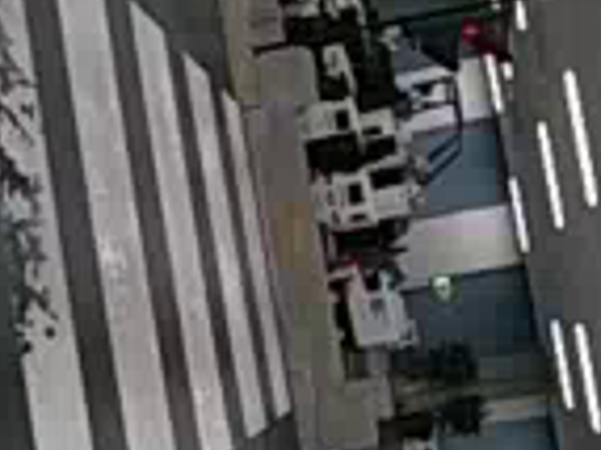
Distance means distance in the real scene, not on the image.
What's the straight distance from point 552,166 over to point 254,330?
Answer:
about 576.3 centimeters
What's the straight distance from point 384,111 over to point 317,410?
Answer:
about 464.8 centimeters
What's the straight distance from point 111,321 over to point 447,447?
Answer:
about 1175.5 centimeters
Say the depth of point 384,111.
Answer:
about 1047.0 centimeters
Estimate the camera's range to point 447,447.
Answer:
about 1423.6 centimeters
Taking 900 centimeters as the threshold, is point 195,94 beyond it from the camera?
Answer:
no
